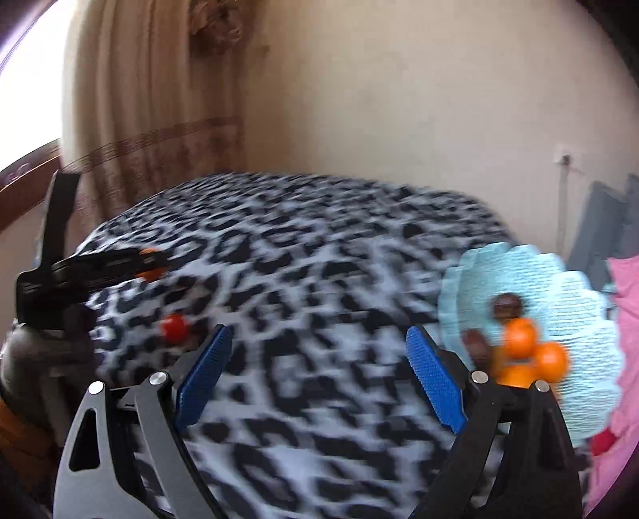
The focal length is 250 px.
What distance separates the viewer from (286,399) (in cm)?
15.7

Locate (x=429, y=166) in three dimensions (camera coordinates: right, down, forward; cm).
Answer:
(44.9, -37.7, 84.7)

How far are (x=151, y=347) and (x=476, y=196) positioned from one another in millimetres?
1083

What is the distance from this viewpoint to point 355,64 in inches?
28.76

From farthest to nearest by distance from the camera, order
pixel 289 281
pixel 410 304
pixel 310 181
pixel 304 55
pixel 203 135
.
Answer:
1. pixel 203 135
2. pixel 304 55
3. pixel 310 181
4. pixel 289 281
5. pixel 410 304

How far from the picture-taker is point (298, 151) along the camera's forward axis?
1.03 meters

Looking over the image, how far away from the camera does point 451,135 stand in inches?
29.30

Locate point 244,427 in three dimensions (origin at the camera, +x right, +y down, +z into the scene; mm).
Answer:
(-50, 116, 138)

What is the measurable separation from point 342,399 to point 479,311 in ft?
0.50

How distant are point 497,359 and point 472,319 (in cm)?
5.8

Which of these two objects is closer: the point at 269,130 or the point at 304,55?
the point at 304,55

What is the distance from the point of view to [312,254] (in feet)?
0.96

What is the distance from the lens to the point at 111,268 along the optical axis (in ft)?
0.46

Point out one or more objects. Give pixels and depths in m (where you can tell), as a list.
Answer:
- light blue basket (559, 303)
- orange (152, 274): 0.224 m

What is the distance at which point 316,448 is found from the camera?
12.7 centimetres

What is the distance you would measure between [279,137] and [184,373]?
114.4 centimetres

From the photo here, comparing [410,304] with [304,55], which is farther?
[304,55]

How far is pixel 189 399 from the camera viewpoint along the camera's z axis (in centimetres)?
6.5
